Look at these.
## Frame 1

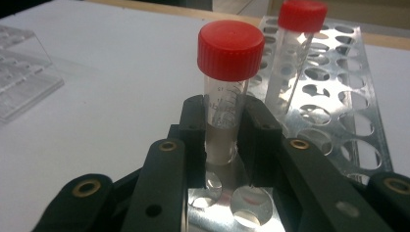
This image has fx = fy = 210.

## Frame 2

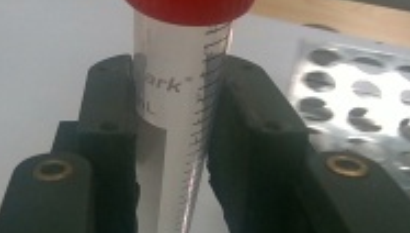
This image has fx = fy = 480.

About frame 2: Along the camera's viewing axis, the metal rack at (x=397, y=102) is 261 mm out.
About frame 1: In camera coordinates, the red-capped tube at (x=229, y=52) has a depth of 60 mm.
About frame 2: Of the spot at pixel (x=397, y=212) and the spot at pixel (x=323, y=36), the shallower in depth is the spot at pixel (x=397, y=212).
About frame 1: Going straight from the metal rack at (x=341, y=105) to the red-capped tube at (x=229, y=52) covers 114 mm.
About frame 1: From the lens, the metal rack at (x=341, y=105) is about 138 mm away.
